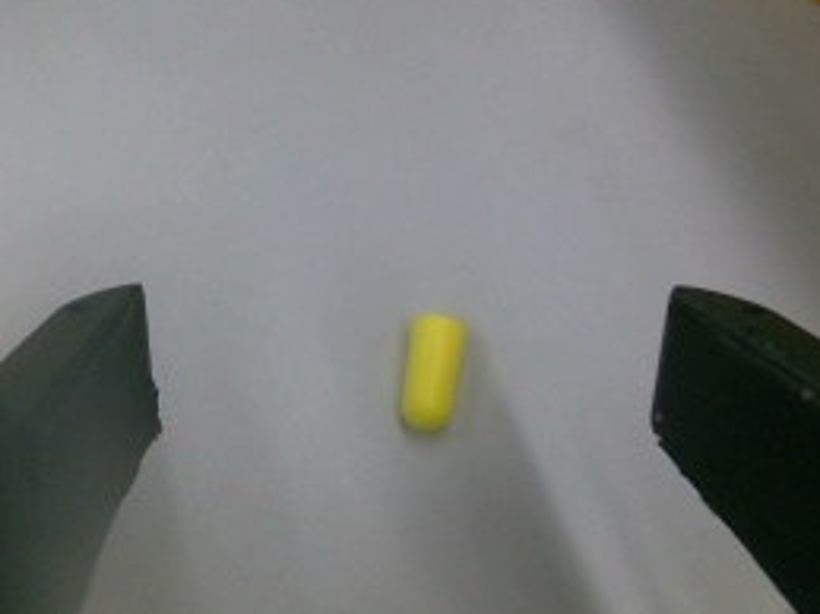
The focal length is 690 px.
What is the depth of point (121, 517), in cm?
14.9
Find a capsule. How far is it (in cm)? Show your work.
Pixel: (438, 337)
Edges: (426, 432), (439, 316)
Apparent size = √((439 - 426)² + (432 - 316)²) = 117 px
Real size ≈ 2.5 cm
Distance from the camera = focal length · real size / apparent size = 690 · 2.5 / 117 = 14.7 cm
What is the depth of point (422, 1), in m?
0.203
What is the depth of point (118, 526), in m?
0.148
